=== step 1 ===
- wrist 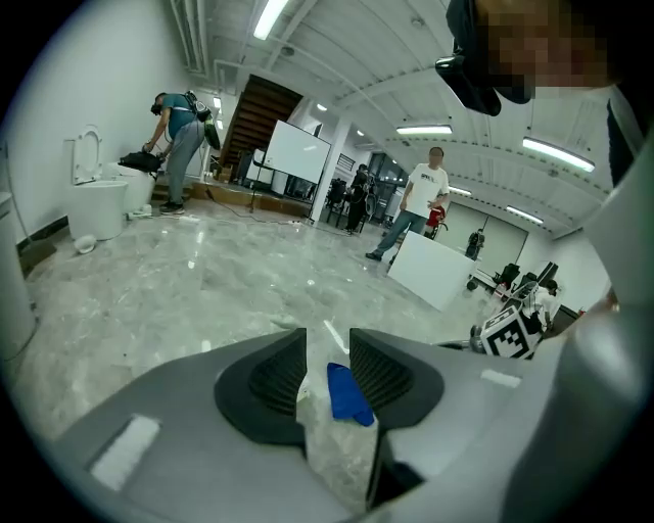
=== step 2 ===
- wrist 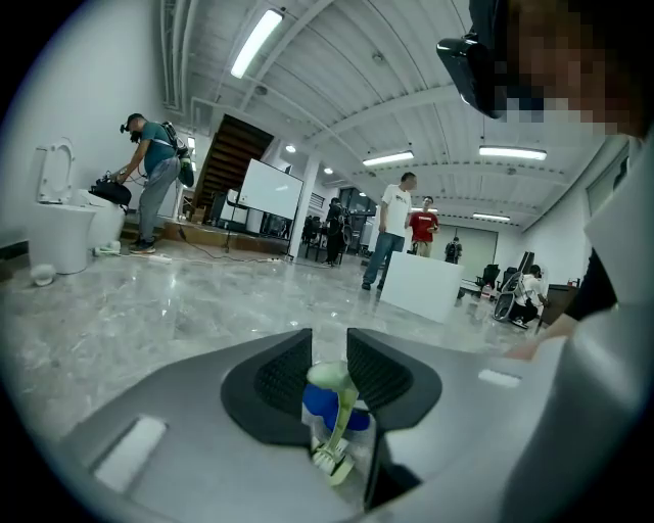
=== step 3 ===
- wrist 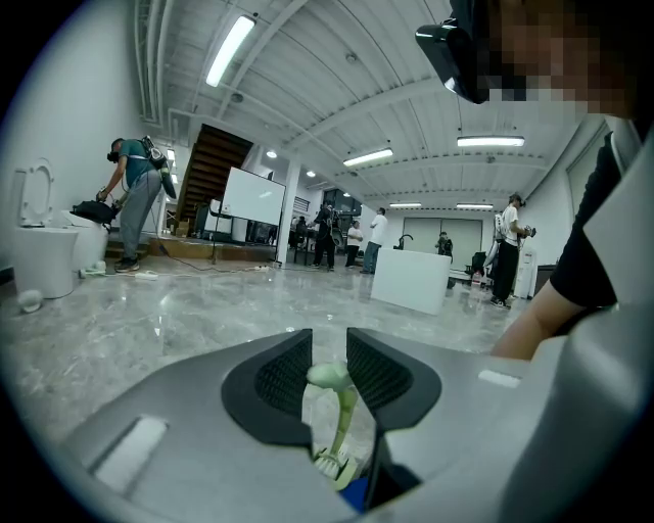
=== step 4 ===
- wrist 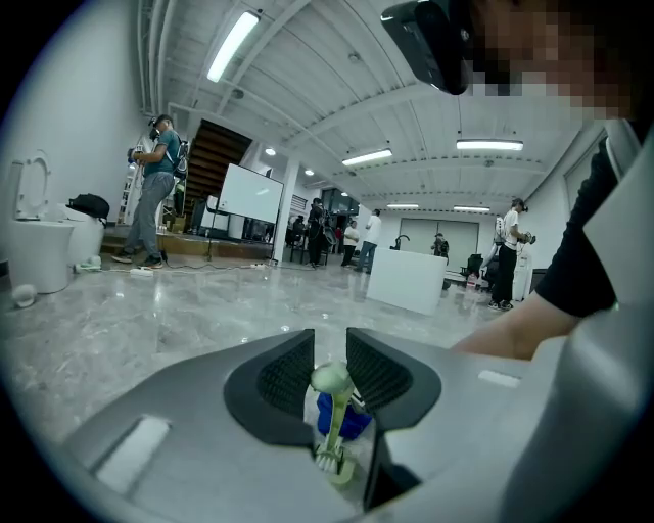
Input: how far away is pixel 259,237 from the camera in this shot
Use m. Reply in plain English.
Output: I'd say 5.34 metres.
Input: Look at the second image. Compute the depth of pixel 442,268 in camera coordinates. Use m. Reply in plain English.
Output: About 1.22 metres from the camera.
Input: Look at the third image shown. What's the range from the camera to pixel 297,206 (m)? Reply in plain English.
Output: Approximately 6.28 metres.
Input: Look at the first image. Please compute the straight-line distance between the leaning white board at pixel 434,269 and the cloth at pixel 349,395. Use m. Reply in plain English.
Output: Straight line: 1.35 metres.
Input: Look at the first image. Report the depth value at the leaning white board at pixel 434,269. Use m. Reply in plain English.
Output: 1.30 metres or so.
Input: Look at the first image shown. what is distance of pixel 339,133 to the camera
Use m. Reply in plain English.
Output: Looks like 2.86 metres.
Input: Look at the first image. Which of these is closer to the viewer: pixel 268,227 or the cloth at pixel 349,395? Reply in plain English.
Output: Should be the cloth at pixel 349,395.
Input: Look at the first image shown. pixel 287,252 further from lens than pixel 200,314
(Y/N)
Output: Y.
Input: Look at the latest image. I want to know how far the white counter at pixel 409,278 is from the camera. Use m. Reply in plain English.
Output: 1.38 metres or so.
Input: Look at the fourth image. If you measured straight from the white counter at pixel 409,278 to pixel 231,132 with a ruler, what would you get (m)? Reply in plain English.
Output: 4.23 metres
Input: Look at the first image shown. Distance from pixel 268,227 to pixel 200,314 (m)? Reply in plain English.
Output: Roughly 1.54 metres in a straight line.
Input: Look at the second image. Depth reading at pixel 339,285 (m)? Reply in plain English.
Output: 1.88 metres or so.
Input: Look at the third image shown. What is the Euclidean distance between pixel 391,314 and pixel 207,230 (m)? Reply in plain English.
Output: Best guess: 3.87 metres.
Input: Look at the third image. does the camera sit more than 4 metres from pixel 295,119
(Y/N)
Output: N.
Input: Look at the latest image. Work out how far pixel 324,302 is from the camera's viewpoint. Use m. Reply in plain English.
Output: It's roughly 1.29 metres from the lens.
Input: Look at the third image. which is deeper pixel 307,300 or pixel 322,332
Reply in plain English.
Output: Probably pixel 307,300.
